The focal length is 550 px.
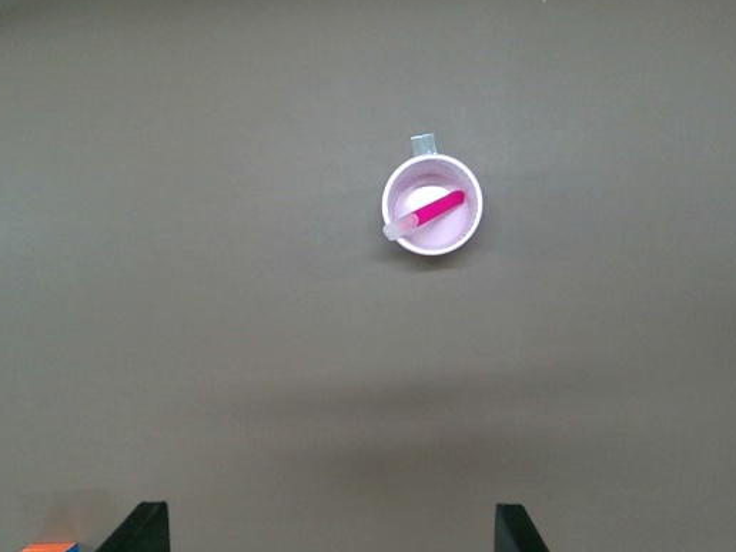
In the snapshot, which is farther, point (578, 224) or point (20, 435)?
point (20, 435)

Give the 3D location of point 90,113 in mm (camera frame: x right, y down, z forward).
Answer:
(-300, -175, 605)

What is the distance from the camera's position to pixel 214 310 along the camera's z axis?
2.010 ft

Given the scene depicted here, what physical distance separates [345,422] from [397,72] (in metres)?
0.380

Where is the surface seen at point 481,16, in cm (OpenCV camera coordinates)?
(11.4, -26.0, 56.8)

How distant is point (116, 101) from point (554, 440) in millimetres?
597

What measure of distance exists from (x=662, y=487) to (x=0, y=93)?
83.5 centimetres

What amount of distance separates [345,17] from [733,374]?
21.55 inches

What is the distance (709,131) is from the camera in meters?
0.556

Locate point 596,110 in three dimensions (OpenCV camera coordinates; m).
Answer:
(0.231, -0.167, 0.565)

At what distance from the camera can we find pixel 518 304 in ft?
1.919

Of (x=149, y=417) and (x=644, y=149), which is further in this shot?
(x=149, y=417)

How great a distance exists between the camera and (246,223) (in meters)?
0.603

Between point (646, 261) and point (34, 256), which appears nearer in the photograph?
point (646, 261)

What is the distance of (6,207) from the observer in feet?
2.028

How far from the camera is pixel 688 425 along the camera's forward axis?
575 millimetres

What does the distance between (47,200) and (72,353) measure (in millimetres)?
173

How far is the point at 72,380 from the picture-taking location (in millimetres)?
629

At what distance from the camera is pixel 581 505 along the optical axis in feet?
1.937

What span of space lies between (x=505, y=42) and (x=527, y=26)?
2.5cm

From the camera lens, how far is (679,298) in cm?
56.8
